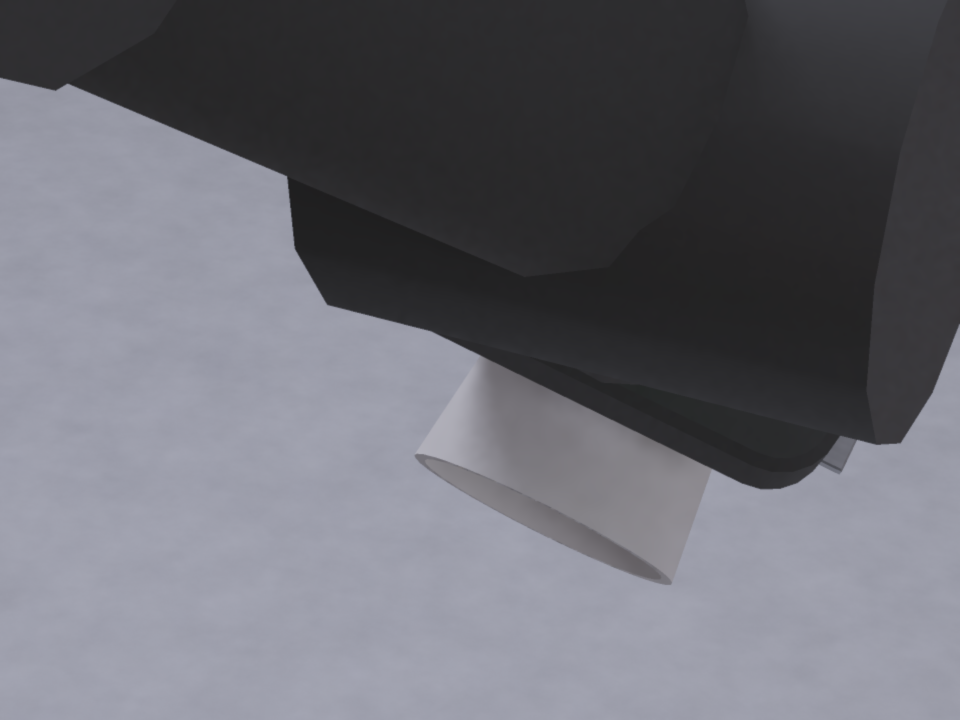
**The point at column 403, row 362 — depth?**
7.7 ft

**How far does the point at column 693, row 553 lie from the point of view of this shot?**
6.8 ft

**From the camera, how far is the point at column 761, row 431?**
1.8 ft

